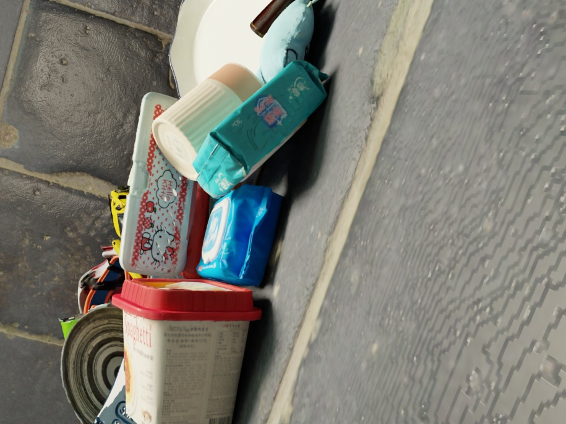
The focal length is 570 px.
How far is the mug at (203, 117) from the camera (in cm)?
60.6
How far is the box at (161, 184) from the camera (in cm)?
65.7
